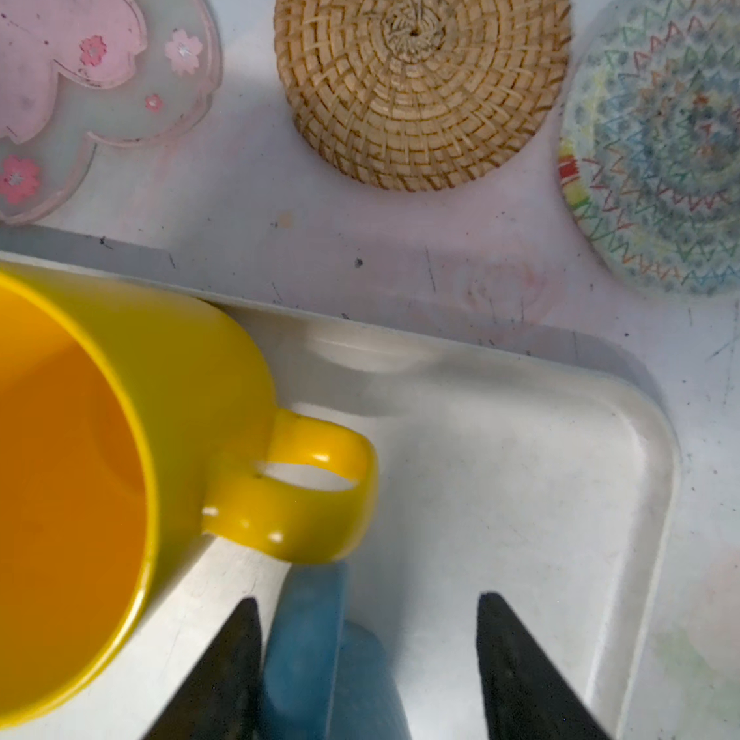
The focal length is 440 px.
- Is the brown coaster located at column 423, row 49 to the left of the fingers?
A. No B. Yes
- A. No
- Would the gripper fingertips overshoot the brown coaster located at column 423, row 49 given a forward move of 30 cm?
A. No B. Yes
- B. Yes
